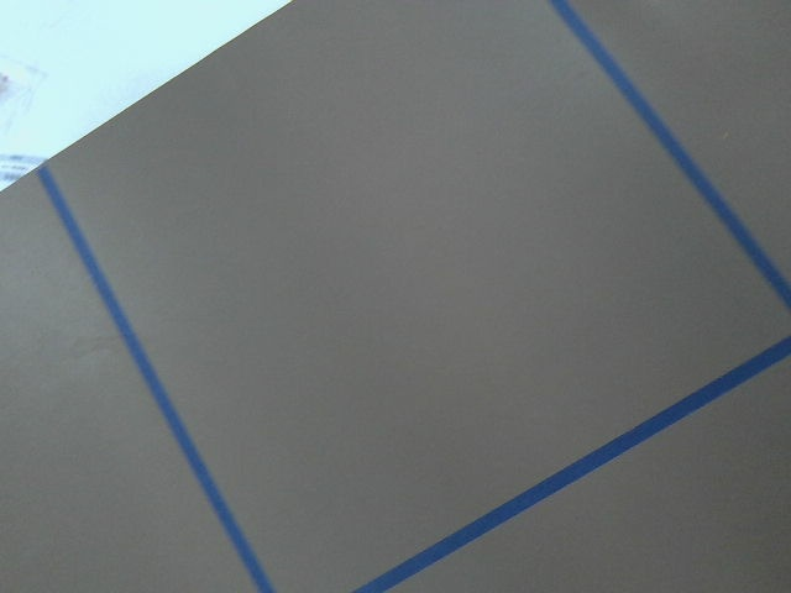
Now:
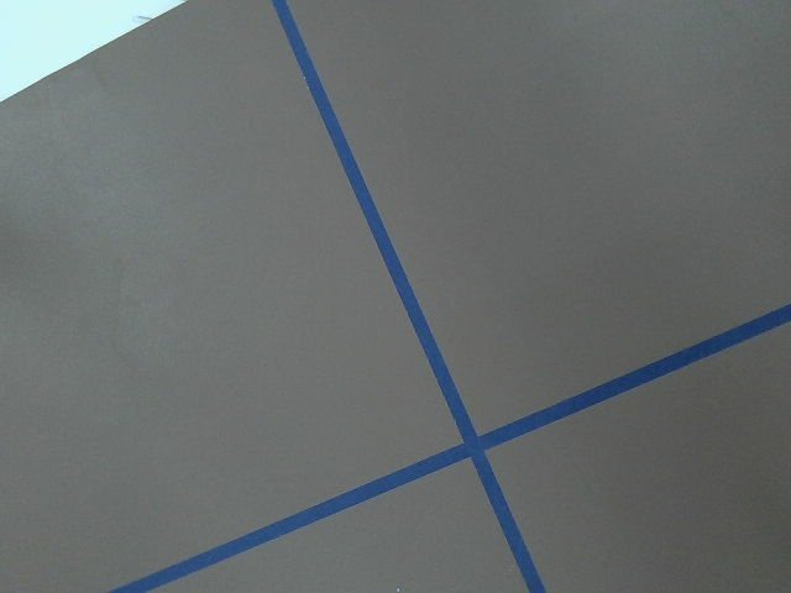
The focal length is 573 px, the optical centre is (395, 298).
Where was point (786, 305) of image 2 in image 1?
[566, 467]
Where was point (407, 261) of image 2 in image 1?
[203, 453]
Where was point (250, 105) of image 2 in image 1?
[42, 307]
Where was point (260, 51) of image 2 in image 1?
[48, 252]
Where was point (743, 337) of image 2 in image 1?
[529, 504]
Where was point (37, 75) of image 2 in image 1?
out of view
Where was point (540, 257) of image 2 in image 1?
[330, 438]
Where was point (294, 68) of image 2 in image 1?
[82, 266]
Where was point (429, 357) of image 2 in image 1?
[233, 551]
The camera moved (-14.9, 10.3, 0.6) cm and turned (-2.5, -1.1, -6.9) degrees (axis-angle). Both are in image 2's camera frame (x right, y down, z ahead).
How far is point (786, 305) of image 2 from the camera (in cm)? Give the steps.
Match in image 1: (566, 467)
Lens distortion: small
Corrected for the turn = (566, 467) rotated by (2.5, 1.1, 6.9) degrees = (556, 461)
Parallax in x = 556 - 786 = -230 px
Pixels from centre = 556 - 395 = 161 px
Depth = (focal length * move right - pixels from centre * move ahead) / parallax = (573 * (-14.9) - 161 * 0.6) / (-230) = (-8537.7 - 96.6) / (-230) = -8634.3 / (-230) = 37.5 cm
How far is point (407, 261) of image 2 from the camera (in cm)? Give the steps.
Match in image 1: (203, 453)
Lens distortion: small
Corrected for the turn = (203, 453) rotated by (2.5, 1.1, 6.9) degrees = (202, 403)
Parallax in x = 202 - 407 = -205 px
Pixels from centre = 202 - 395 = -193 px
Depth = (focal length * move right - pixels from centre * move ahead) / parallax = (573 * (-14.9) - (-193) * 0.6) / (-205) = (-8537.7 - (-115.8)) / (-205) = -8421.9 / (-205) = 41.1 cm
